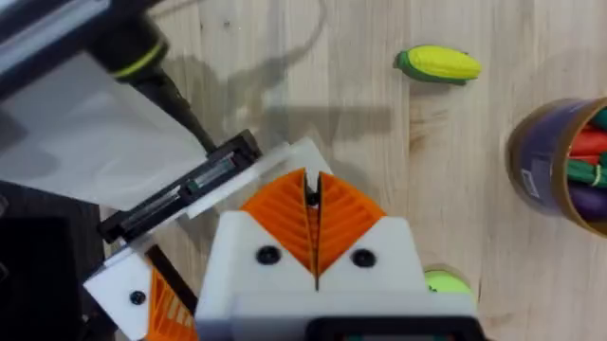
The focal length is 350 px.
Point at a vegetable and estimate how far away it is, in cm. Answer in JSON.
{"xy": [439, 64], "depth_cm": 36.2}
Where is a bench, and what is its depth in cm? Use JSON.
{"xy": [380, 162], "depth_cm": 40.4}
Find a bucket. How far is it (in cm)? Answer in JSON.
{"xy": [560, 166], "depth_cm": 31.6}
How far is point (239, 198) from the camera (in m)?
0.403
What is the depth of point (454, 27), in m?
0.387
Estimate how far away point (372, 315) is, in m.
0.104
